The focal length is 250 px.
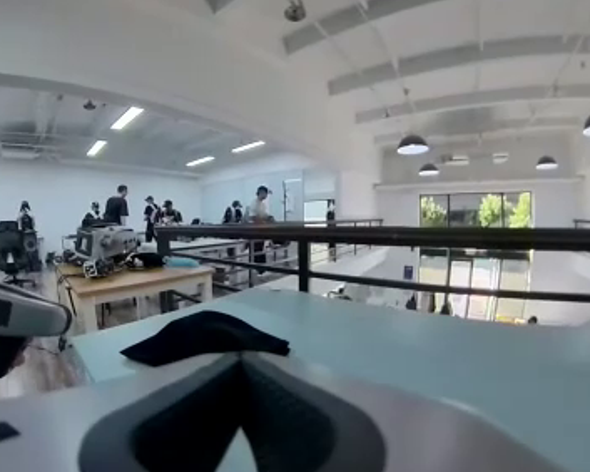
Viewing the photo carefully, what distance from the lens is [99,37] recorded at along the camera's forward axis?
4.641ft

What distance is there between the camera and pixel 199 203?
5769 mm

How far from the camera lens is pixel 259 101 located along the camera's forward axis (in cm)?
323.9

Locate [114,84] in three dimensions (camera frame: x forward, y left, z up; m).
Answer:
(1.584, 1.476, 1.301)

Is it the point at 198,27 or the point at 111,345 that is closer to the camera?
the point at 111,345

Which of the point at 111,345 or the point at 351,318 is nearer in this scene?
the point at 111,345

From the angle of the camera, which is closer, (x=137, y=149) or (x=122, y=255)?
(x=122, y=255)

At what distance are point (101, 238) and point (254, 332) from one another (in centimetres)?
132.1

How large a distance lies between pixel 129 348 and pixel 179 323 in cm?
13.2

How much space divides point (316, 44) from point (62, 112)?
509.7 cm

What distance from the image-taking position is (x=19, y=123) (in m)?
3.195

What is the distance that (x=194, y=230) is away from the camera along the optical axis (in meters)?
1.804

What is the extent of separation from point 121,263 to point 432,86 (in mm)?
5881

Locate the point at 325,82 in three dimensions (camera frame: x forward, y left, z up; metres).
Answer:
(4.691, -0.700, 3.067)

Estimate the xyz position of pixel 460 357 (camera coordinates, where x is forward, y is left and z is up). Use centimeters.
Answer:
(52.6, -39.1, -27.7)

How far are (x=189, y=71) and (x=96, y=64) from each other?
1016mm

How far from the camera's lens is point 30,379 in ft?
3.361

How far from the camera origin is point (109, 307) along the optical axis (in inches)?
97.51

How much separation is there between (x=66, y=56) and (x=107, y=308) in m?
2.689

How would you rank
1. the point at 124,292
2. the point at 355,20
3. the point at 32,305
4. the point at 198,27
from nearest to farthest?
the point at 32,305 < the point at 124,292 < the point at 198,27 < the point at 355,20

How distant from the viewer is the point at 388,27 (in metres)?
3.079

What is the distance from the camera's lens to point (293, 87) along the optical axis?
397.5 centimetres

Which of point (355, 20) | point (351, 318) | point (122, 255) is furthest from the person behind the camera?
point (355, 20)
